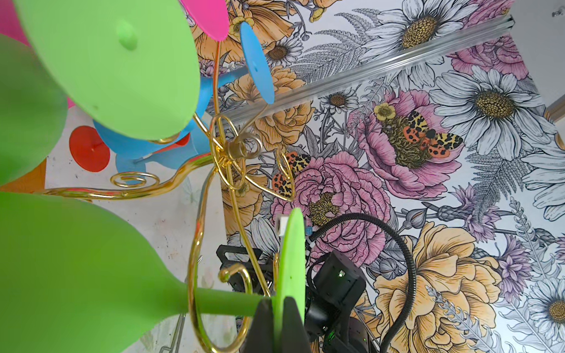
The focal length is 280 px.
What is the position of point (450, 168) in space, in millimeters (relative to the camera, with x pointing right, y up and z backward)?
(469, 25, -791)

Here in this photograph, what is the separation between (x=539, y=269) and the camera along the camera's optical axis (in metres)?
0.702

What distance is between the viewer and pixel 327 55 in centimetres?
80.6

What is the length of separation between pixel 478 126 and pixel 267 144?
2.066ft

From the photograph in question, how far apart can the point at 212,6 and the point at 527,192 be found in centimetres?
88.0

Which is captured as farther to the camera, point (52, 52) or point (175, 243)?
point (175, 243)

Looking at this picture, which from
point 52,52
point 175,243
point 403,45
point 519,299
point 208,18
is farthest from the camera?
point 403,45

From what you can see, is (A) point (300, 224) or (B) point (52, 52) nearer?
(B) point (52, 52)

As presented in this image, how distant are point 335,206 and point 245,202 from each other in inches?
11.73

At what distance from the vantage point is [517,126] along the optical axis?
762 mm

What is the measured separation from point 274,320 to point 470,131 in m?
0.900

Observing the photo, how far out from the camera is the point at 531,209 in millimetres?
725

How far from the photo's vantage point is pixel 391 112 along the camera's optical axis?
0.864m

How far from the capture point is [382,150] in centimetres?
85.3

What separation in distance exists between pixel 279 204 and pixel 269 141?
0.673ft

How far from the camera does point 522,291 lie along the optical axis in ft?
2.312

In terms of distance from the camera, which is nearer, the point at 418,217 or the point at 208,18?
the point at 208,18

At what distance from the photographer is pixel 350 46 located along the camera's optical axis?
2.592 ft

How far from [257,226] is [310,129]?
34.6 cm

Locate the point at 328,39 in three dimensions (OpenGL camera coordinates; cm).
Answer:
(12.4, 34.9, -74.2)

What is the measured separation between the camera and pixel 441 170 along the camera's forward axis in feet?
2.616

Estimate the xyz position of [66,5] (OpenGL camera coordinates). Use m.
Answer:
(-0.062, 0.046, -0.077)

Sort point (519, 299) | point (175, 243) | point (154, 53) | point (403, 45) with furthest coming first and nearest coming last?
point (403, 45), point (519, 299), point (175, 243), point (154, 53)
